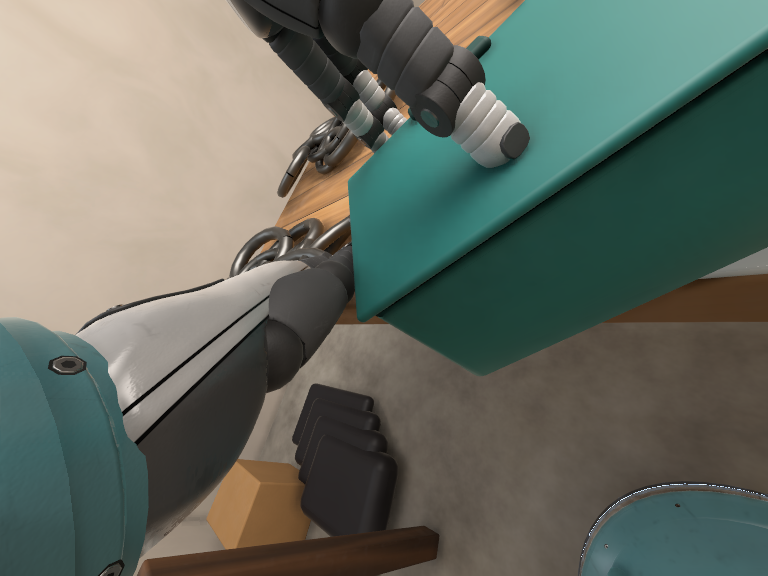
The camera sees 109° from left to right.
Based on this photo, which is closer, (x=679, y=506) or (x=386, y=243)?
(x=386, y=243)

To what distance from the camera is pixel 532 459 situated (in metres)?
0.777

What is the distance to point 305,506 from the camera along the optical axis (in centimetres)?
104.6

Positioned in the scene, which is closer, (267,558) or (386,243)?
(386,243)

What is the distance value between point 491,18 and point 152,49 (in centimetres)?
178.4

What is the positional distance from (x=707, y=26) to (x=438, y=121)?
6.3 cm

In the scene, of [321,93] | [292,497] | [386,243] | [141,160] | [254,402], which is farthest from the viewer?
[141,160]

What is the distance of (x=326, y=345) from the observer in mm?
1652

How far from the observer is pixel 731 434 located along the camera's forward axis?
23.08 inches

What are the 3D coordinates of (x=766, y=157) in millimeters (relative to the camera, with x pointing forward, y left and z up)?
(78, -109, 37)

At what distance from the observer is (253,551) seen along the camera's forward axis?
1.595 ft

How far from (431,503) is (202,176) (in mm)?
1804

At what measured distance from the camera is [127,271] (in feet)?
3.976

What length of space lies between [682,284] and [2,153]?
71.31 inches

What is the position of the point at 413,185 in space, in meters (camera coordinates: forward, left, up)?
(0.123, -0.013, 0.046)

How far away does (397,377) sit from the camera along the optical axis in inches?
47.59

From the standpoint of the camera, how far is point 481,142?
0.085 meters

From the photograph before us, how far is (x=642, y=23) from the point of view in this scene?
0.078m

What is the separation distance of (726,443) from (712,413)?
0.194 ft

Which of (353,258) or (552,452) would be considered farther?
(552,452)

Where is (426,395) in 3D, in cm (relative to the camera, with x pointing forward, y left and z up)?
(107.9, -16.7, -42.2)

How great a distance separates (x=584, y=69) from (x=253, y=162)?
76.35 inches

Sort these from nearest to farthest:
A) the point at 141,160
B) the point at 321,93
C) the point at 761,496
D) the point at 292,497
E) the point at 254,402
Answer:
the point at 254,402 → the point at 321,93 → the point at 761,496 → the point at 292,497 → the point at 141,160
